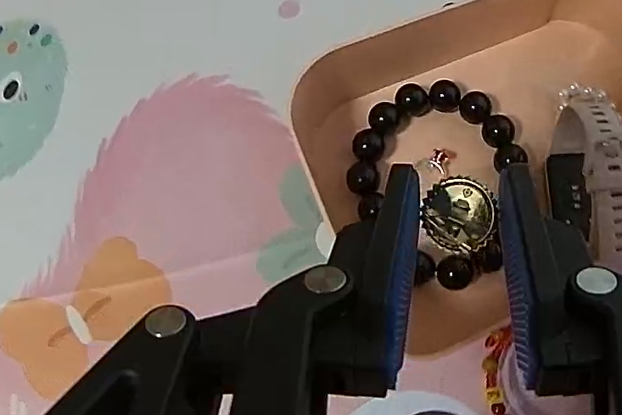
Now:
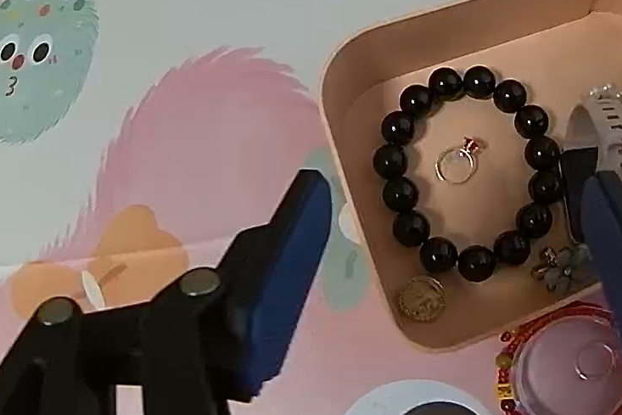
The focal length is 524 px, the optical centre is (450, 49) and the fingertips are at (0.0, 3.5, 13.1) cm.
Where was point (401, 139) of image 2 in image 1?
[373, 156]
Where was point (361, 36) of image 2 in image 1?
[327, 57]
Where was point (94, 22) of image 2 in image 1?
[62, 57]
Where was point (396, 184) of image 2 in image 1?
[370, 200]
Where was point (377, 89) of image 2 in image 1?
[345, 108]
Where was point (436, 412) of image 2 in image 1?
out of view
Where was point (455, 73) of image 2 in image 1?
[420, 88]
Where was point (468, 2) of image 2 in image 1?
[429, 18]
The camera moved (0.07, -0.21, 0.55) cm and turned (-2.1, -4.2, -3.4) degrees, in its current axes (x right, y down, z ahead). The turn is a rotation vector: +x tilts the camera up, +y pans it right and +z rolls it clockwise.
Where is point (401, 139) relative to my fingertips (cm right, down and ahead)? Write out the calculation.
Match in image 1: (373, 156)
Lens distortion: small
Corrected for the turn = (373, 156) rotated by (2.1, 4.2, 3.4) degrees = (407, 132)
Disparity in y = 132 − 139 = -7 px, too small to triangulate
Estimated depth ≈ 22.3 cm
Right of the camera = (x − centre x) × depth / focal length = (401 − 450) × 22.3 / 524 = -2.1 cm
Down from the camera = (y − centre y) × depth / focal length = (139 − 49) × 22.3 / 524 = 3.8 cm
From the fingertips = (right, down, depth) − fingertips = (-2.1, 3.8, 22.3) − (0.0, 3.5, 13.1) = (-2.1, 0.3, 9.2) cm
Between the fingers? no
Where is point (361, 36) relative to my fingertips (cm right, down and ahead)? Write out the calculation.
Match in image 1: (327, 57)
Lens distortion: small
Corrected for the turn = (327, 57) rotated by (2.1, 4.2, 3.4) degrees = (367, 32)
Disparity in x = 367 − 361 = 6 px, too small to triangulate
Estimated depth ≈ 21.1 cm
Right of the camera = (x − centre x) × depth / focal length = (361 − 450) × 21.1 / 524 = -3.6 cm
Down from the camera = (y − centre y) × depth / focal length = (36 − 49) × 21.1 / 524 = -0.5 cm
From the fingertips = (right, down, depth) − fingertips = (-3.6, -0.5, 21.1) − (0.0, 3.5, 13.1) = (-3.6, -4.0, 8.0) cm
Between the fingers? no
